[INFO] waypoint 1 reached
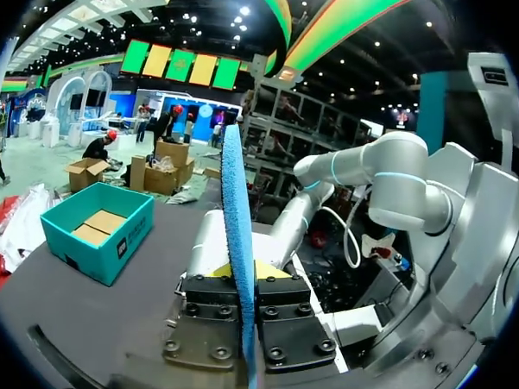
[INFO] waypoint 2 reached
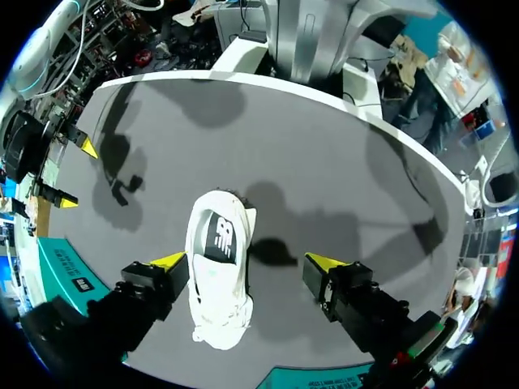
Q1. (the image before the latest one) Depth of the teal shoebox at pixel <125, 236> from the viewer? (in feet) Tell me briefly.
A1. Approximately 1.4 feet.

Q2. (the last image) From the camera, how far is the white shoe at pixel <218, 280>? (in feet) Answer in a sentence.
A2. The camera is 0.6 feet from the white shoe at pixel <218, 280>.

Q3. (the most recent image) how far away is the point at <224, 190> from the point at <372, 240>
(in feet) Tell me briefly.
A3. About 1.0 feet, straight-line.

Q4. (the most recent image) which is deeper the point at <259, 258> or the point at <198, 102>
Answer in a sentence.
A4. The point at <198, 102> sits farther back.

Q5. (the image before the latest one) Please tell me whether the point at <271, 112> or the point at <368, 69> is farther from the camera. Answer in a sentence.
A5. That's the point at <368, 69>.

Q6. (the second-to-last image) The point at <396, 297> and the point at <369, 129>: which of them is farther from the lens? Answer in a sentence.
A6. The point at <369, 129> is further.

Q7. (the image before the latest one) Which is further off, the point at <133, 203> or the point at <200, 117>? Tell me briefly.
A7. Looks like the point at <200, 117>.

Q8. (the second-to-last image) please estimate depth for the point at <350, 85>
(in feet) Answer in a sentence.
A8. The point at <350, 85> sits about 18.6 feet away.

